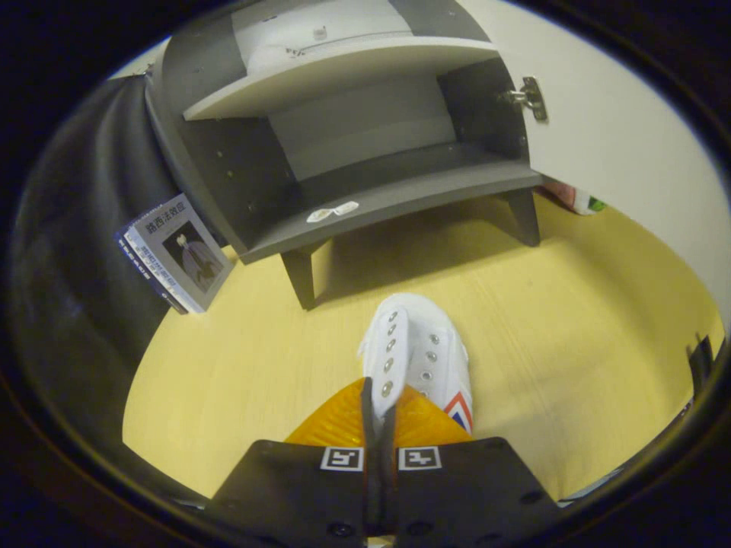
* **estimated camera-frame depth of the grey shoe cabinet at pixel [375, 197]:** 23.8 cm
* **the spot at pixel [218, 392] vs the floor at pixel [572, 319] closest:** the floor at pixel [572, 319]
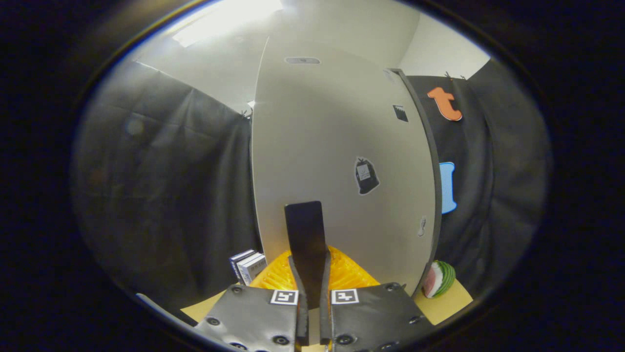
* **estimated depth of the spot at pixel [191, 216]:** 57.6 cm
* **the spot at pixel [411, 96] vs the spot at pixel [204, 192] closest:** the spot at pixel [411, 96]
